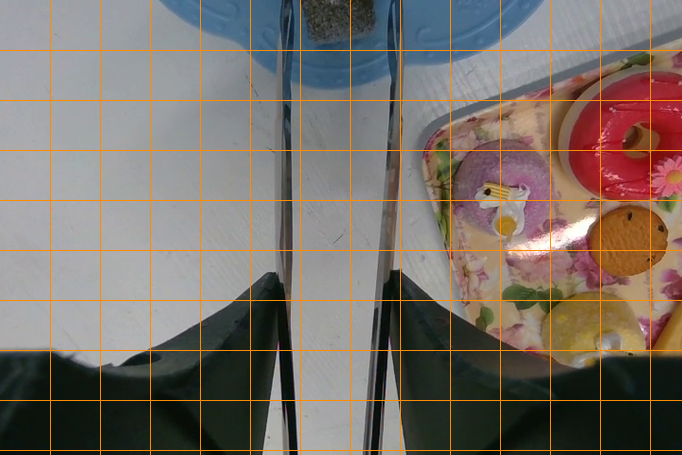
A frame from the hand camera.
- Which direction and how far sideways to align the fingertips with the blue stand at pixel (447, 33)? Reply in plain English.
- That's 59mm right.
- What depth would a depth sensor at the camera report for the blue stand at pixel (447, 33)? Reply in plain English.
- Its depth is about 213mm.
